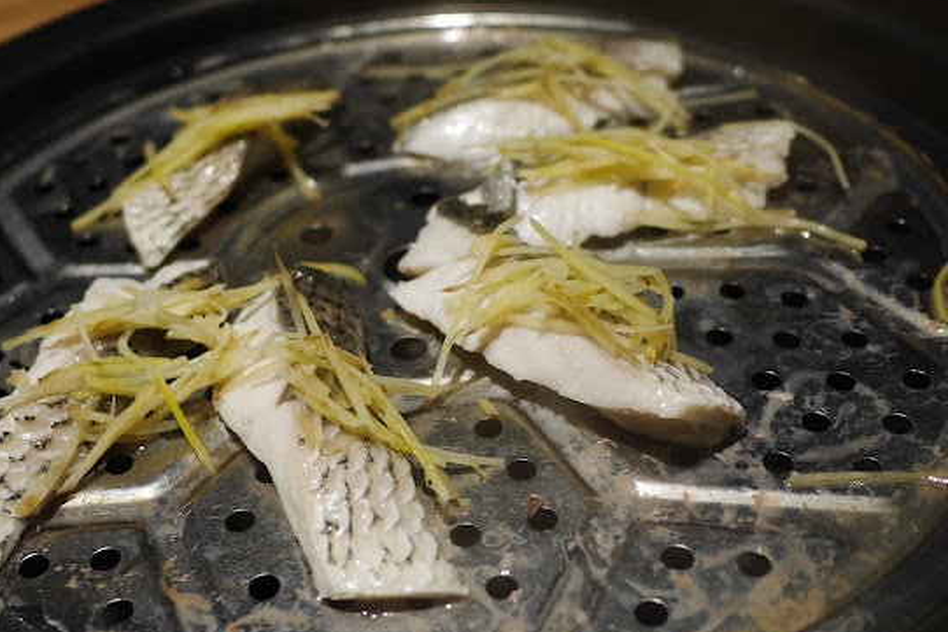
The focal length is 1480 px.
**Question:** How far apart, point to point, are the steamed fish fillet @ [593, 202] and the spot at [608, 198]? (in millimetres)
**Answer:** 4 mm.

**Question:** The spot at [608, 198] is how far from the camera? (in millimetres)
**Answer:** 356 mm.

**Question:** Tell me which of the spot at [789, 522] and the steamed fish fillet @ [593, 202] is more distant from the lens.
**Answer:** The steamed fish fillet @ [593, 202].

